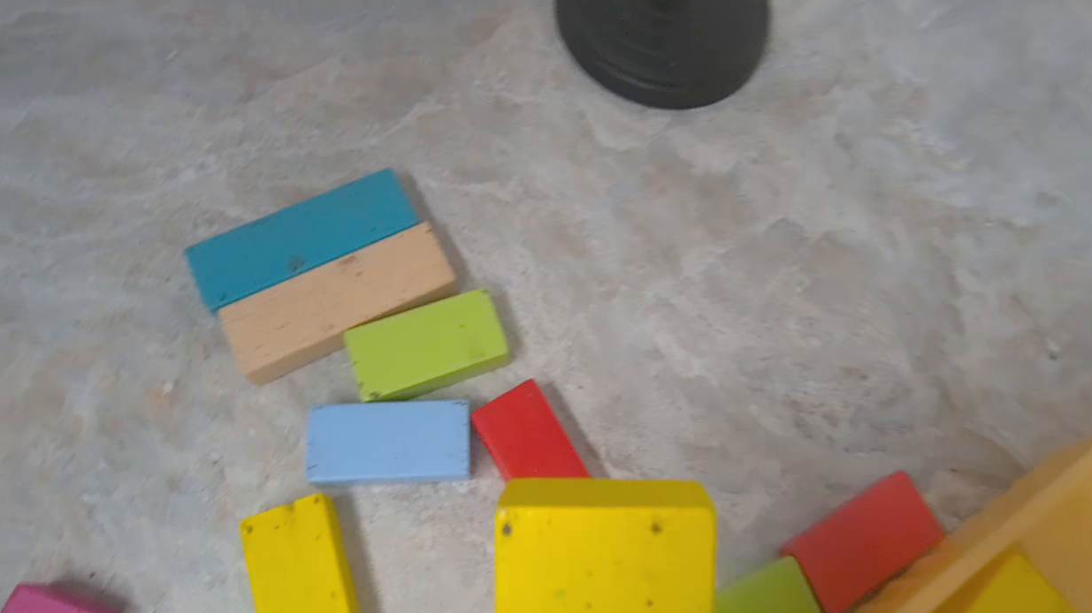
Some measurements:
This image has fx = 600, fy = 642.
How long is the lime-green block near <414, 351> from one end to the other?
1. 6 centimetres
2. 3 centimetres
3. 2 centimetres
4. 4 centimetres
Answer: 1
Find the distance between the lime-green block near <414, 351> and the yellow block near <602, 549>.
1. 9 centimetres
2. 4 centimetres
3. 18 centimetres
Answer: 3
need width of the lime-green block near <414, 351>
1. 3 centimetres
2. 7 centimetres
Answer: 1
